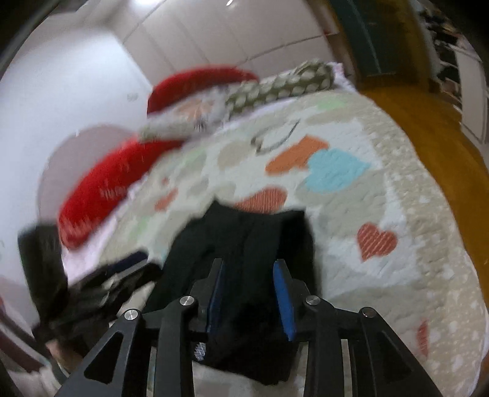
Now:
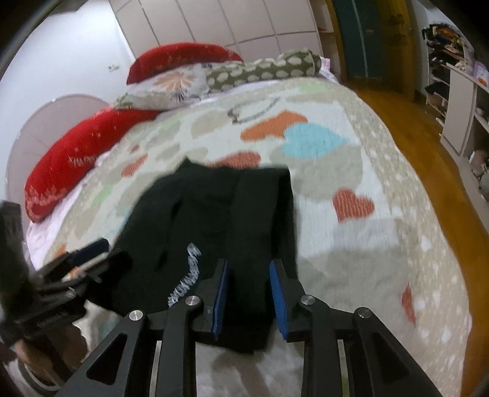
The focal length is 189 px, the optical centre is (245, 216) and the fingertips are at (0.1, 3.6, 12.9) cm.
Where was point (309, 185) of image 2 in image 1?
[334, 221]
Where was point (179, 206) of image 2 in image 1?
[210, 252]
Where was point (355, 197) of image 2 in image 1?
[379, 232]
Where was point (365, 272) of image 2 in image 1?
[384, 309]
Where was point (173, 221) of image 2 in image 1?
[202, 261]
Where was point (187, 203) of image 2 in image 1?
[218, 249]
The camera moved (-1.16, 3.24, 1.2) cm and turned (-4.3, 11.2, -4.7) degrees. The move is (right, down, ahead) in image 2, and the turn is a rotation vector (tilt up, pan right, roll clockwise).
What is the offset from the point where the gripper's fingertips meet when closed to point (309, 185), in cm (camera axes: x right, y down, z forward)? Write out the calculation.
Match in image 1: (334, 221)
Lens distortion: too large to triangulate
Depth by eye ≈ 20.0 cm
Right of the camera ≈ 7.2 cm
Down from the camera ≈ -3.5 cm
From the fingertips = (right, down, depth) − fingertips = (7.2, -3.5, 20.0) − (0.1, 3.6, 12.9) = (7.1, -7.1, 7.1) cm
Would the fingertips close on that exact spot? no
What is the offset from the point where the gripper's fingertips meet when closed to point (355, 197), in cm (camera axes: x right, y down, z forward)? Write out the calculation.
Match in image 1: (379, 232)
Lens distortion: too large to triangulate
Depth by eye ≈ 17.3 cm
Right of the camera ≈ 11.6 cm
Down from the camera ≈ -2.0 cm
From the fingertips = (right, down, depth) − fingertips = (11.6, -2.0, 17.3) − (0.1, 3.6, 12.9) = (11.5, -5.6, 4.4) cm
Would the fingertips close on that exact spot? no
